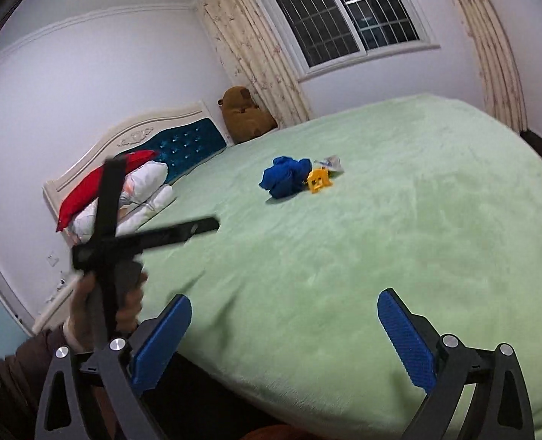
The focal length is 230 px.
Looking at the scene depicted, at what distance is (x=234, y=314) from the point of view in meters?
0.249

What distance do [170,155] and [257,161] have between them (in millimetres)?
1111

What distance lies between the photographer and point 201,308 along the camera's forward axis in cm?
28.6

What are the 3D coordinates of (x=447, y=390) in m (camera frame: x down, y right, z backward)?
(0.047, 0.049, -0.037)

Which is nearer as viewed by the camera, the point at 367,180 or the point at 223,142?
the point at 367,180

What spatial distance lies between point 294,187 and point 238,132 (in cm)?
208.5

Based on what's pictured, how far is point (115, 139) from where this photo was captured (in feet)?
4.823

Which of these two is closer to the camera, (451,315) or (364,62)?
(451,315)

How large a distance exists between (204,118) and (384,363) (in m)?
2.394

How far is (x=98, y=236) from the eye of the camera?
0.164 metres

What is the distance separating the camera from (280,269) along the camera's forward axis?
28.5 cm

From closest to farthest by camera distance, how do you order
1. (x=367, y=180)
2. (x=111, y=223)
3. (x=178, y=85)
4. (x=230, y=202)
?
(x=111, y=223), (x=367, y=180), (x=230, y=202), (x=178, y=85)

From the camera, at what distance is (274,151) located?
109.1cm

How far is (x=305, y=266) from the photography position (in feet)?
0.877

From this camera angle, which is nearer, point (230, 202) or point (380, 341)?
point (380, 341)

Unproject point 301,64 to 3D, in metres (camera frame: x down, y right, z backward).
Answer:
(-1.700, 0.299, -2.095)

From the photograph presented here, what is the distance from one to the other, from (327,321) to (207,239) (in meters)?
0.353

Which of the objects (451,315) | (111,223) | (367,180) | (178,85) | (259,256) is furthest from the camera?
(178,85)

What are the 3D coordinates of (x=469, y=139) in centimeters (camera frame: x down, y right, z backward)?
(-18.8, 43.4, -35.1)

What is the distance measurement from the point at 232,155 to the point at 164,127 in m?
0.741

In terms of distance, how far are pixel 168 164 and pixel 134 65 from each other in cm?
112.5

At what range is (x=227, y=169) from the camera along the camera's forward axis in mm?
1221

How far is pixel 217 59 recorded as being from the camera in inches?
88.81
